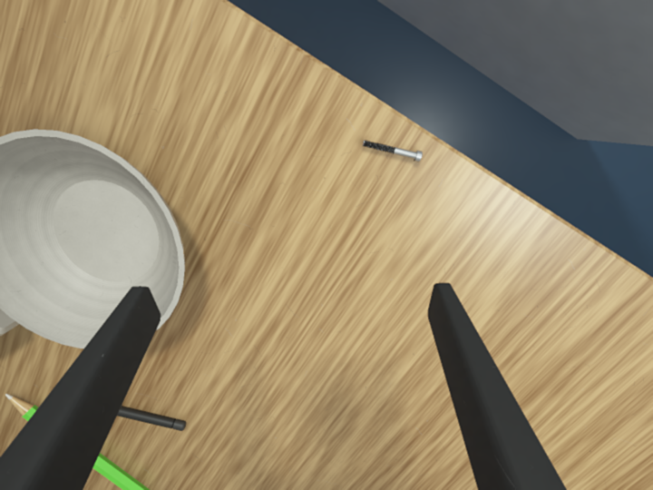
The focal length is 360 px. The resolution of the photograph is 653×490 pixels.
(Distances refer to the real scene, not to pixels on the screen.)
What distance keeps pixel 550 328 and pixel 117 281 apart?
0.277 metres

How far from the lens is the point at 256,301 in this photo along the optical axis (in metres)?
0.233

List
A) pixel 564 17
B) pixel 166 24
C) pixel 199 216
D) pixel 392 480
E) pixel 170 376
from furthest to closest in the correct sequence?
pixel 564 17 → pixel 392 480 → pixel 170 376 → pixel 199 216 → pixel 166 24

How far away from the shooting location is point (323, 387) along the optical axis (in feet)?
0.830

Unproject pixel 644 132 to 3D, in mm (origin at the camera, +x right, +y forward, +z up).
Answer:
(574, 650, 204)

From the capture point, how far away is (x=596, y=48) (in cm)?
49.9

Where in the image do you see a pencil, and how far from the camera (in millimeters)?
(102, 461), 280 millimeters

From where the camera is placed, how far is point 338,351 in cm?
24.3

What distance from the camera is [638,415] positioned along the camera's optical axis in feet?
0.813

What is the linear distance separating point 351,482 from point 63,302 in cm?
24.4

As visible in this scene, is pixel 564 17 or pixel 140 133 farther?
pixel 564 17

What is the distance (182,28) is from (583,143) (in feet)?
3.399

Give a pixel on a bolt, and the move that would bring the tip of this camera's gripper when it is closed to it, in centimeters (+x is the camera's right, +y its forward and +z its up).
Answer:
(394,150), offset (4.5, 9.4, 6.6)

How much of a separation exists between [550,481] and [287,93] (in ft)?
0.612

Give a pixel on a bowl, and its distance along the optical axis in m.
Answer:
[80, 236], 0.219 m

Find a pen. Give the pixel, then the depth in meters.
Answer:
(151, 418), 0.263 meters

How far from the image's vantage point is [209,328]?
242mm

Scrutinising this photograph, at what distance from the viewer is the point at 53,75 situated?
193 mm

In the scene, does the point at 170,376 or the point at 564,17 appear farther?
the point at 564,17

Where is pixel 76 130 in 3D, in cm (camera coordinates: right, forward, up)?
(-14.0, 20.2, 6.4)

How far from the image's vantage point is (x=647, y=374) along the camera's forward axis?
0.237 meters
